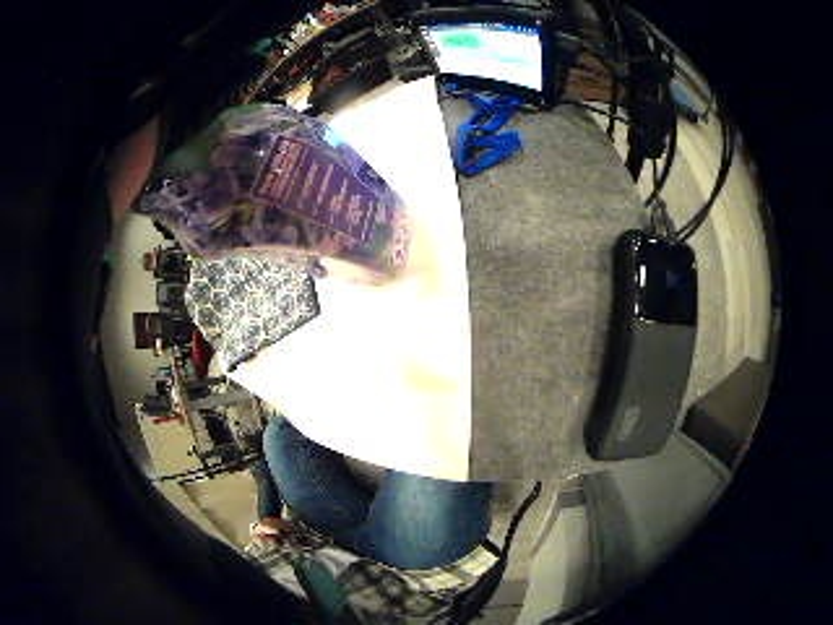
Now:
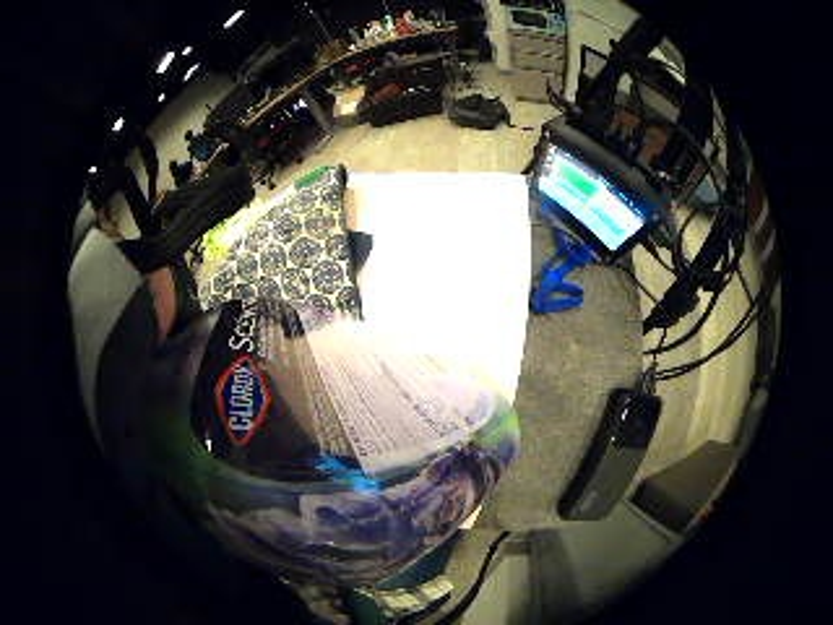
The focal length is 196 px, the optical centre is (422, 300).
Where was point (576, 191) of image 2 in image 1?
[466, 50]
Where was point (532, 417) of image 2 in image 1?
[502, 300]
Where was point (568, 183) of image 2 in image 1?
[456, 48]
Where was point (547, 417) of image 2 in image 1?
[526, 297]
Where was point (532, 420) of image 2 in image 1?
[503, 304]
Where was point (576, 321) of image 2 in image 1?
[525, 171]
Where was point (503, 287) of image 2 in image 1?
[423, 163]
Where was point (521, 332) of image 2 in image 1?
[453, 197]
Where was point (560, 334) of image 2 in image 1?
[508, 189]
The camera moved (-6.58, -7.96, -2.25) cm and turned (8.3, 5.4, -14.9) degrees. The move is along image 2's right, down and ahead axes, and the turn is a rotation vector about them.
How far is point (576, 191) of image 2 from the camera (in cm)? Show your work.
Match in image 1: (466, 50)
Lens distortion: too large to triangulate
Estimated depth ~ 13.9 cm
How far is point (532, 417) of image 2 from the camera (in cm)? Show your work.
Match in image 1: (502, 300)
Lens distortion: too large to triangulate
Estimated depth ~ 15.3 cm
